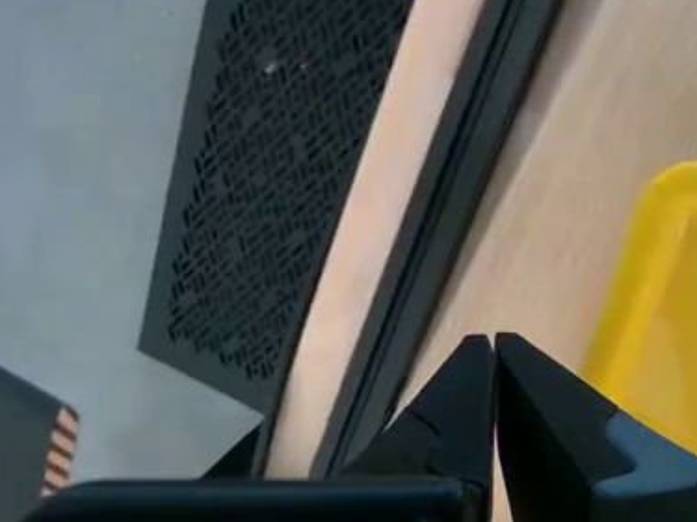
Is the surface at (x=171, y=101) out past 0.8 metres from the camera? Return a boolean.
True
Depth-wise, how much farther is the surface at (x=97, y=95) than the surface at (x=214, y=246)? Reply in plain English.
0.74 metres, approximately.
Which one is less deep in the scene, the surface at (x=80, y=344) or the surface at (x=549, y=387)? Reply in plain English.
The surface at (x=549, y=387) sits closer.
